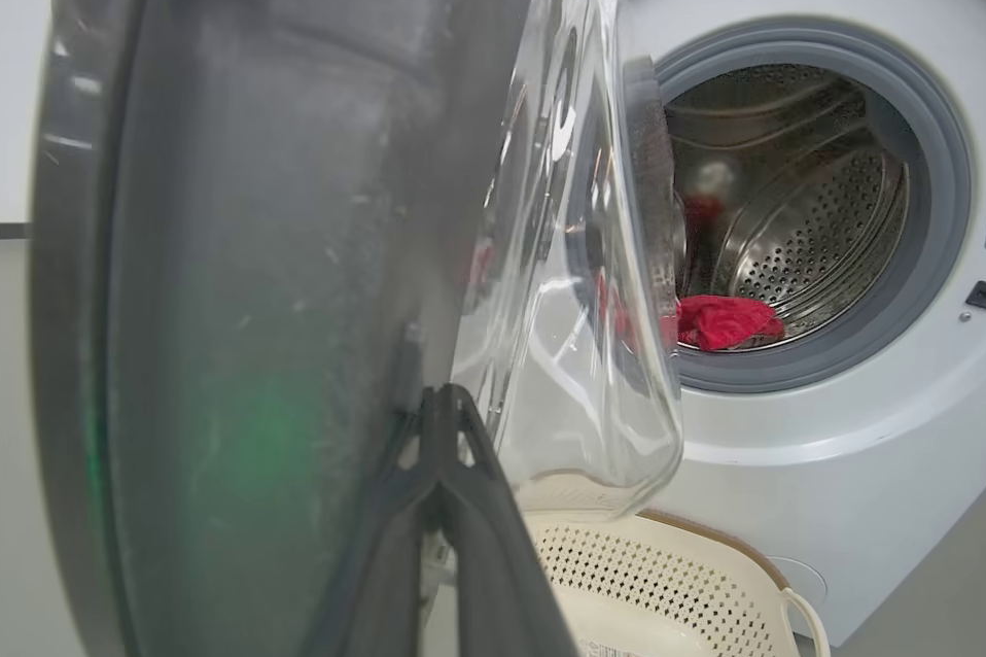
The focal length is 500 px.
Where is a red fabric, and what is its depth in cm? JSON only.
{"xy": [722, 321], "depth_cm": 55.4}
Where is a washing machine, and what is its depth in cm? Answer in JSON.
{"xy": [858, 419], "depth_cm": 47.9}
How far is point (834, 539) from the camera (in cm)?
52.3
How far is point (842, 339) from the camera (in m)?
0.462
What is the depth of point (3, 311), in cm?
102.7
